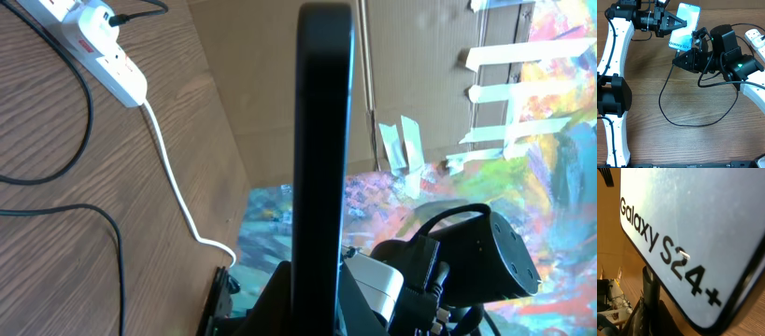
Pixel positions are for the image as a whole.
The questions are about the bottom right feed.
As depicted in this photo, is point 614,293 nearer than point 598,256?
No

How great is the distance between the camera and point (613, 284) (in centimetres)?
352.8

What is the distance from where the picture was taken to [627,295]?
2.509 feet

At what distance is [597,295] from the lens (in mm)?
3450

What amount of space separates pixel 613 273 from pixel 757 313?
749 mm

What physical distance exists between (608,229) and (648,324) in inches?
31.59

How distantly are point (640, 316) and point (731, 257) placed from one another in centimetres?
5.3

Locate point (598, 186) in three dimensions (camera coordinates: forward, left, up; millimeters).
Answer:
(686, 400, 323)

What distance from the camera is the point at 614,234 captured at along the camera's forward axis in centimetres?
78.7

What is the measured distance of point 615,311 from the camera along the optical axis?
3.01m

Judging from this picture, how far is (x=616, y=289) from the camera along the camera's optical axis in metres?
3.34

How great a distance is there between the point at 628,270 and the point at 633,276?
0.07 metres

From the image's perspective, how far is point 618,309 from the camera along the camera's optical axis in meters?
3.07

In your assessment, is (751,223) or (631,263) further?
(631,263)

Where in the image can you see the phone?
(708, 223)

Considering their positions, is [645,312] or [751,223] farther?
[645,312]

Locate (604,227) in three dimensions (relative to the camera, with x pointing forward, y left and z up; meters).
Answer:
(0.746, 0.401, 0.131)
